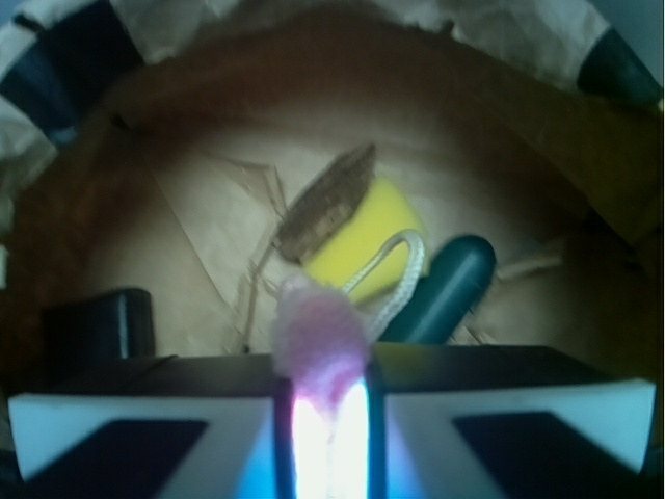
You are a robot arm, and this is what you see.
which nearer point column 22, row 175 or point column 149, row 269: Point column 22, row 175
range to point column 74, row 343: 15.1 cm
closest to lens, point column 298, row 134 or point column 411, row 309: Point column 411, row 309
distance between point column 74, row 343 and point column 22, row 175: 8.7 cm
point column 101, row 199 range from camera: 17.3 cm
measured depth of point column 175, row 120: 17.6 cm
